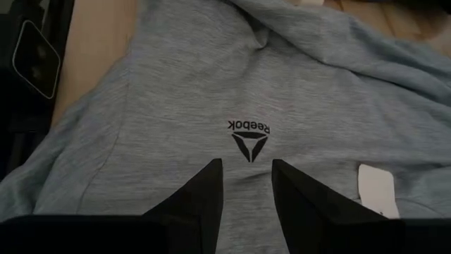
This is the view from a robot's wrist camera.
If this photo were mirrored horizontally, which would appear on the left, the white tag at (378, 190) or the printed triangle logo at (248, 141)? the white tag
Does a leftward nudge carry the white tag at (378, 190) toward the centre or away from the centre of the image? toward the centre
